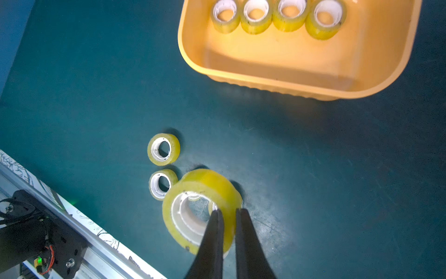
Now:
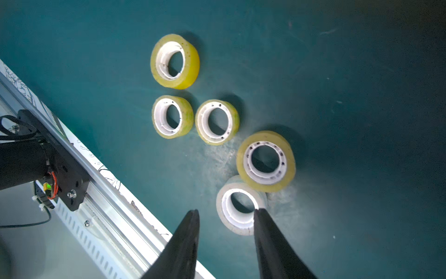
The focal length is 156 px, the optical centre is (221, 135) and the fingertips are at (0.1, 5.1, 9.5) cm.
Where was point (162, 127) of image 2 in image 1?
[156, 192]
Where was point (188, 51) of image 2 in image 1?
[173, 143]
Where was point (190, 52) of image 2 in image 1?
[174, 144]
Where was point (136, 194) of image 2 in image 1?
[134, 249]
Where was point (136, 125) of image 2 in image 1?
[135, 192]
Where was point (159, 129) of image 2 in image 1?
[154, 194]
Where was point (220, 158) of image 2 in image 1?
[198, 208]
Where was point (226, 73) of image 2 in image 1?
[198, 152]
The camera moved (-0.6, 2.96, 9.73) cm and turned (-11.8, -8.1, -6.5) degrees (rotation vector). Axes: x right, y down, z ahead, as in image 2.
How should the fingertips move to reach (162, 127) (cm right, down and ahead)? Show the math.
Same point in image 1: (156, 192)
Lens distortion: small, but non-square pixels can throw off triangulation
Depth by eye ≈ 16.9 cm
Right of the camera = (x - centre x) × depth / focal length = (162 - 221) × 16.9 / 156 = -6.4 cm
Down from the camera = (y - centre y) × depth / focal length = (127 - 135) × 16.9 / 156 = -0.9 cm
Offset = (right, down, depth) - fingertips = (-6.4, -0.9, 16.9) - (0.1, 5.1, 9.5) = (-6.5, -6.0, 7.4) cm
Between the fingers? no
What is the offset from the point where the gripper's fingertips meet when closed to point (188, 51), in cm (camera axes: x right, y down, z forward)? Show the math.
Same point in image 1: (173, 143)
Lens distortion: small, but non-square pixels can throw off triangulation
Depth by eye ≈ 14.9 cm
Right of the camera ≈ -3.2 cm
Down from the camera ≈ -7.5 cm
Offset = (right, down, depth) - fingertips = (-3.2, -7.5, 14.9) - (0.1, 5.1, 9.5) = (-3.3, -12.6, 5.4) cm
Between the fingers? no
